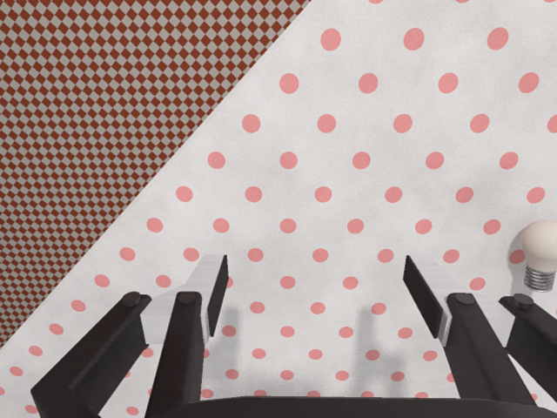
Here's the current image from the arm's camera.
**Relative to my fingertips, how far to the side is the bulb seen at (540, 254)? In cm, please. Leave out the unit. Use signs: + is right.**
10.6

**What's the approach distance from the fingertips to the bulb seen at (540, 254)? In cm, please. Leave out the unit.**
3.8

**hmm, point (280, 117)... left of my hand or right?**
left

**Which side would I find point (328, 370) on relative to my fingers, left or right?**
right

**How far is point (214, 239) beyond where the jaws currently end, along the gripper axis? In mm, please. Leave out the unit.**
55

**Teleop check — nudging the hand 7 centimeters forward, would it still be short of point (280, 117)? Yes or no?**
No

